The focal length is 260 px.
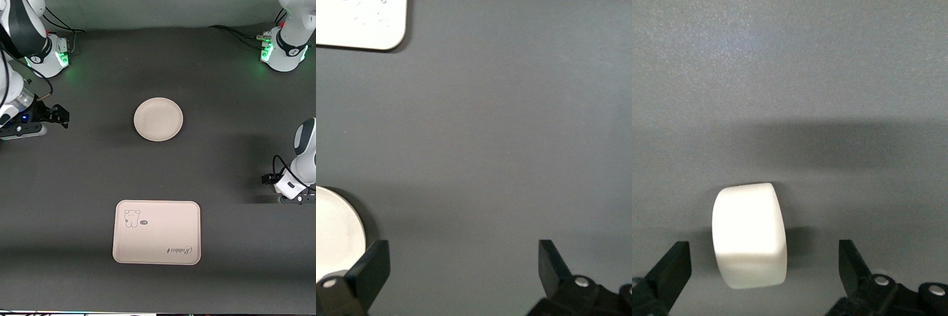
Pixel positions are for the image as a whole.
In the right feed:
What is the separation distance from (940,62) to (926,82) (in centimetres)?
1.3

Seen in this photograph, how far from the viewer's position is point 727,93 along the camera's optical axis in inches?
5.70

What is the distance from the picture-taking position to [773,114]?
5.84 inches

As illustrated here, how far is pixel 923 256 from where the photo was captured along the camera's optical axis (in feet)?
0.573

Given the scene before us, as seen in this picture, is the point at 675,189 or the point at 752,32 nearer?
the point at 752,32

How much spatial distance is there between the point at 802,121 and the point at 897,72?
0.060 m

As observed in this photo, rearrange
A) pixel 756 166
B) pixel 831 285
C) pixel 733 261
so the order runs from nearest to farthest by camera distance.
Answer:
pixel 733 261
pixel 756 166
pixel 831 285

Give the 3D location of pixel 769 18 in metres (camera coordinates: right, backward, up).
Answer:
(-0.011, -0.136, 0.074)

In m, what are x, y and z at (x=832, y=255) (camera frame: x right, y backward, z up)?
(0.029, -0.173, -0.066)

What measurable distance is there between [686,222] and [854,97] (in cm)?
13.1

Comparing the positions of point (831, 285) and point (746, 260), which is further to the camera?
point (831, 285)

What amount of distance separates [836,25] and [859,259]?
0.400 feet

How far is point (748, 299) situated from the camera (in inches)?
7.10

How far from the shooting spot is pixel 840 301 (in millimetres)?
88

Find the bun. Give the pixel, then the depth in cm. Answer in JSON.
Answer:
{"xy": [749, 244], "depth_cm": 13.3}

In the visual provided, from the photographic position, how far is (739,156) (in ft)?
0.506

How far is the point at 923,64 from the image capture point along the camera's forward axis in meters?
0.144

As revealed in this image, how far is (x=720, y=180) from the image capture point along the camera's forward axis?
158 millimetres
